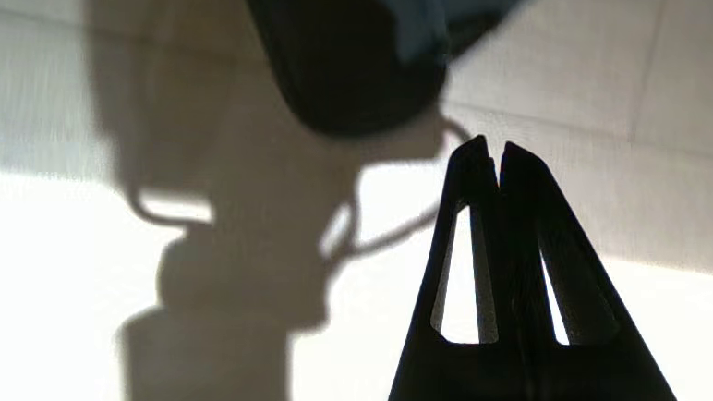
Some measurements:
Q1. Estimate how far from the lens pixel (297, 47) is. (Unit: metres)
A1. Approx. 0.274 m.

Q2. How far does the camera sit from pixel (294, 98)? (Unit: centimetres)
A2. Approx. 28.1 cm.

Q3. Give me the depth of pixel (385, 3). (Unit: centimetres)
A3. Approx. 27.1 cm.

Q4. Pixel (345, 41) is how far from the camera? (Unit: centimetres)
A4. Approx. 27.5 cm.

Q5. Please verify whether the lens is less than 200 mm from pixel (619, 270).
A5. No.

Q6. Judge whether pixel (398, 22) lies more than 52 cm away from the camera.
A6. No.

